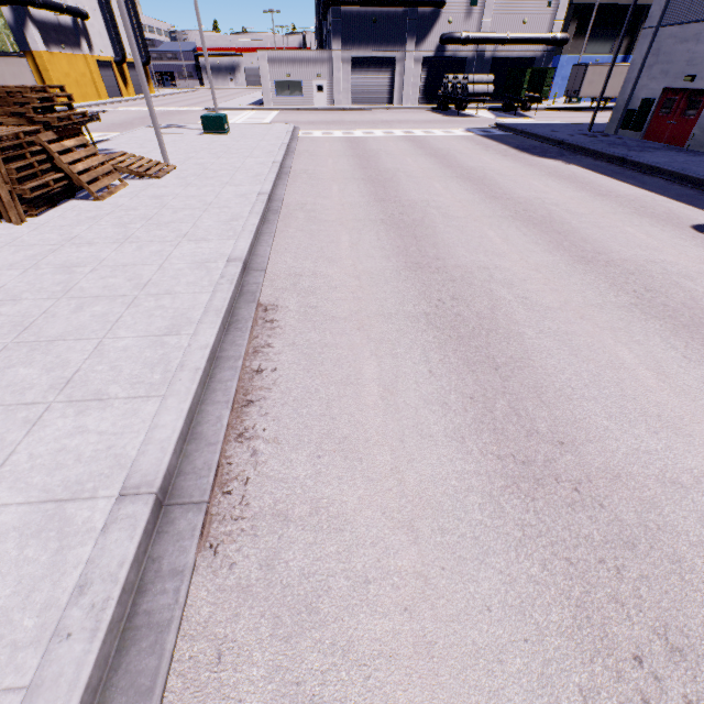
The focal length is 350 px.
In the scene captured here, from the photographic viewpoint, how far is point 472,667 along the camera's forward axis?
2.43 m

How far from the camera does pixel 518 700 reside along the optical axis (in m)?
2.30

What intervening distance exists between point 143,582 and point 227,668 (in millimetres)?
931

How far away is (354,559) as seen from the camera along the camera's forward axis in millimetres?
2975

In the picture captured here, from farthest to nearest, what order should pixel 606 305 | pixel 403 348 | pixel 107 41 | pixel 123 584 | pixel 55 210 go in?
pixel 107 41 > pixel 55 210 > pixel 606 305 > pixel 403 348 > pixel 123 584

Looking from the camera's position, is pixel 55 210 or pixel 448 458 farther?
pixel 55 210

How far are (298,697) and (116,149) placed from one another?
2292 cm

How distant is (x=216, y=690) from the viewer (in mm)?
2344

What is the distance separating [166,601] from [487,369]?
169 inches

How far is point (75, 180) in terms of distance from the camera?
1001 centimetres

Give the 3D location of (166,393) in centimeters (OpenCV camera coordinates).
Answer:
(-217, 48, 411)

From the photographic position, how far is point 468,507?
3.33 m

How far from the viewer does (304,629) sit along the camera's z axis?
2.60 m

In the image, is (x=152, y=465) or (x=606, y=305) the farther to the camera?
(x=606, y=305)

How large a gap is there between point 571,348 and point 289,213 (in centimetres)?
820

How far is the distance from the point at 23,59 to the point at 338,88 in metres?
30.7

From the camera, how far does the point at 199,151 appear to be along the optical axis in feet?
56.1

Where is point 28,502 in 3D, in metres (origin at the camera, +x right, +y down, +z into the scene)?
(-2.85, 1.32, 3.09)

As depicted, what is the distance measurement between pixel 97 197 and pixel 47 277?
17.3 ft

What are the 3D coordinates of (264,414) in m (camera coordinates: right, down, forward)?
(-1.05, 0.75, 4.24)

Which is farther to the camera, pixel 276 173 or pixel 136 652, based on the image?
pixel 276 173

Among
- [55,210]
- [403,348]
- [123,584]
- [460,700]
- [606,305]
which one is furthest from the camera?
[55,210]

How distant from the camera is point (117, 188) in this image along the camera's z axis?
11.2m
